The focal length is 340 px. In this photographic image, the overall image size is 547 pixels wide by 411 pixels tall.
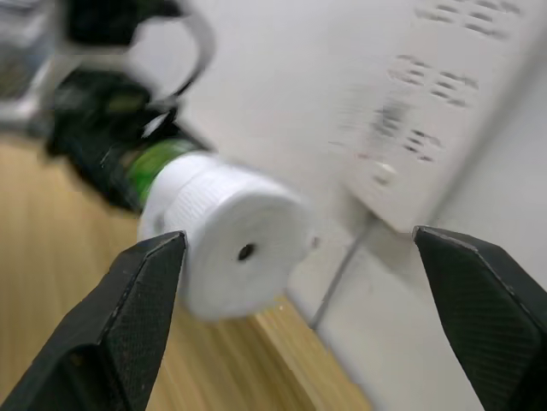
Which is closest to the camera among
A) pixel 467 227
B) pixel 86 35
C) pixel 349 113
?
pixel 86 35

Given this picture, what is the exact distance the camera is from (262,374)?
1.045 feet

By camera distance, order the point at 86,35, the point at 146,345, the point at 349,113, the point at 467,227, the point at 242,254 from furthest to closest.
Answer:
the point at 349,113 → the point at 467,227 → the point at 86,35 → the point at 242,254 → the point at 146,345

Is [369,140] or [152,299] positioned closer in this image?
[152,299]

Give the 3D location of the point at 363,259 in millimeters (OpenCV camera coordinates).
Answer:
(90, 55, 327)

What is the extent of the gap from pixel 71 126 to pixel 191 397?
23.6 centimetres

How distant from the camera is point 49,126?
16.4 centimetres

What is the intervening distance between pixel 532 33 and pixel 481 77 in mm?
32

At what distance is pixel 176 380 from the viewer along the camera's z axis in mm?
289

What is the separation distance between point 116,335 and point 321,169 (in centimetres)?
31.1

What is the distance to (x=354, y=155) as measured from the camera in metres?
0.314

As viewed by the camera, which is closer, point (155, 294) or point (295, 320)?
point (155, 294)

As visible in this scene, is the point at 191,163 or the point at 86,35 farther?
the point at 86,35

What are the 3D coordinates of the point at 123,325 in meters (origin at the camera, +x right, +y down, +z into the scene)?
(-0.028, 0.023, 0.063)

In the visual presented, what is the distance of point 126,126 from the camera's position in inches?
7.21

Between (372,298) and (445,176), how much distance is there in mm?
146

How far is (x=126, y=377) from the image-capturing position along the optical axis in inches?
2.50

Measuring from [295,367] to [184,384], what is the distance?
0.111 m

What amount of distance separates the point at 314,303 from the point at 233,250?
11.98 inches

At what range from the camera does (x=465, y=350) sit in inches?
3.08

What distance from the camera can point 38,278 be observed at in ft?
1.103

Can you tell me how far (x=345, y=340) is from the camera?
0.362 m

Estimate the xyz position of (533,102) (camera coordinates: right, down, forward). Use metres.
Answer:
(0.157, -0.060, 0.196)
